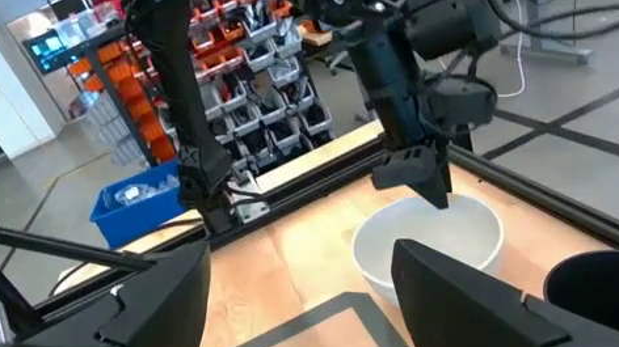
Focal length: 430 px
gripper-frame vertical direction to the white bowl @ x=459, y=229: down
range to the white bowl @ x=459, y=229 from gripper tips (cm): 41.8
